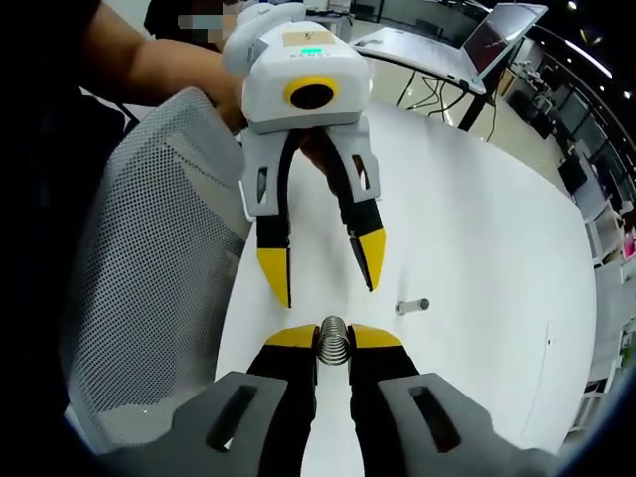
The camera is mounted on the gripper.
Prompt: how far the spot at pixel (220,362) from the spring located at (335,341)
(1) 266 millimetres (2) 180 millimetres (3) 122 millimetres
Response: (2) 180 millimetres

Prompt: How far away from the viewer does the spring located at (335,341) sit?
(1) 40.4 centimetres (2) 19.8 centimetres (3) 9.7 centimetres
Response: (3) 9.7 centimetres

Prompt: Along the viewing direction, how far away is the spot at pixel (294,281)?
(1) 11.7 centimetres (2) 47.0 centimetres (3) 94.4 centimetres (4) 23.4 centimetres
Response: (4) 23.4 centimetres

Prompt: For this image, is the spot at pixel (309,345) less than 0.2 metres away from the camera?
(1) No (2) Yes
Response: (2) Yes

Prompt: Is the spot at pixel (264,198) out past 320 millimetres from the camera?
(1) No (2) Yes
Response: (1) No

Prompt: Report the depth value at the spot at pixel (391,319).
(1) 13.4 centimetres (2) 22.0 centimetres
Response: (2) 22.0 centimetres

